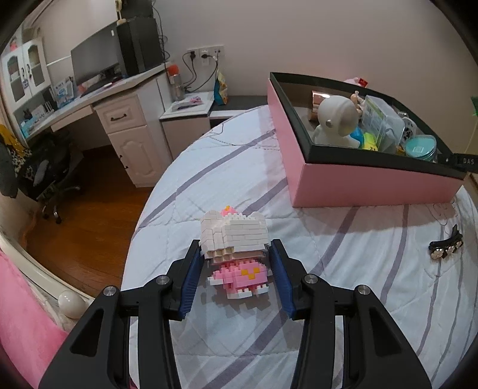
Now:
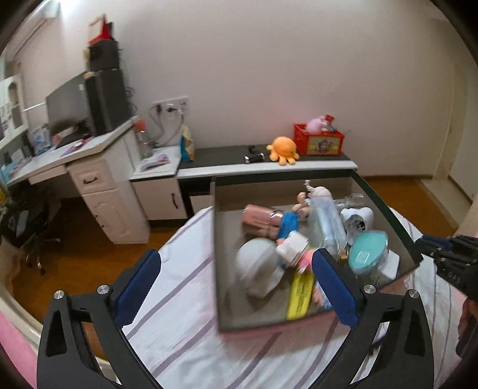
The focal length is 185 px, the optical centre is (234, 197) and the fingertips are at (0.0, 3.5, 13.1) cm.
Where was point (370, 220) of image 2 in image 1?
[416, 131]
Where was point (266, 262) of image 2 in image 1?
[349, 109]
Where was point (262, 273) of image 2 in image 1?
[345, 122]
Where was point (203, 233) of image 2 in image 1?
[259, 117]
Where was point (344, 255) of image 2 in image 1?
[400, 149]
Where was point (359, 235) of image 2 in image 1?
[410, 138]
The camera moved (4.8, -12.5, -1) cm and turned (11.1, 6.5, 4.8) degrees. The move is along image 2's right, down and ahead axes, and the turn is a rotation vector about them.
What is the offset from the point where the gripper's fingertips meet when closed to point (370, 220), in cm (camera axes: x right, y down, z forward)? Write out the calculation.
Match in image 1: (416, 131)
Lens distortion: too large to triangulate
Depth ≈ 21.5 cm
Right of the camera ≈ 19.8 cm
Down from the camera ≈ 3.5 cm
Offset = (right, down, depth) - fingertips = (19.8, 3.5, 21.5) - (0.0, 3.5, 13.1) = (19.8, 0.0, 8.4) cm
Is that point where the fingertips would close? no
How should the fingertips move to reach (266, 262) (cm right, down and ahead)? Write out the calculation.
Match in image 1: (349, 109)
Lens distortion: too large to triangulate
Depth ≈ 17.2 cm
Right of the camera ≈ 3.1 cm
Down from the camera ≈ 6.5 cm
Offset = (right, down, depth) - fingertips = (3.1, 6.5, 17.2) - (0.0, 3.5, 13.1) = (3.1, 3.0, 4.1) cm
Is that point where the fingertips would close? no
